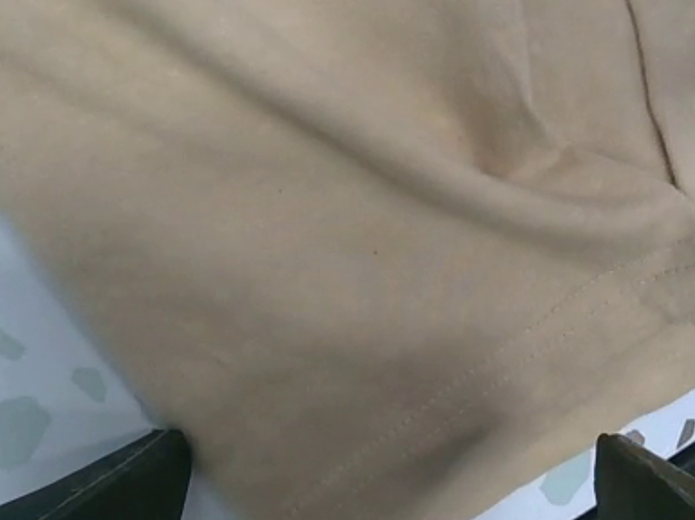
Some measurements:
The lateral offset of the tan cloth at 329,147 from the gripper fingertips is 1.1 cm to the left.
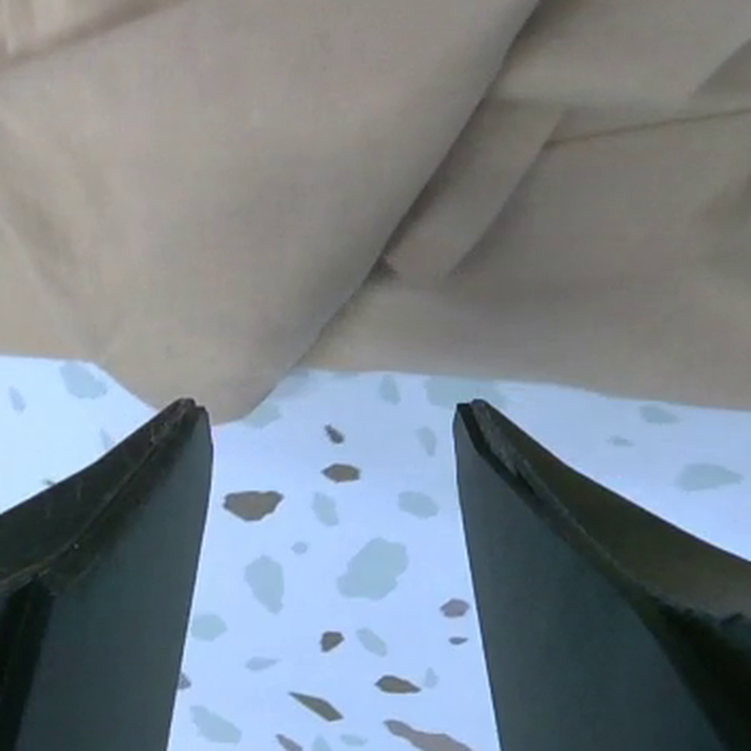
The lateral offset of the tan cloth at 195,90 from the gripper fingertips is 3.1 cm to the left.
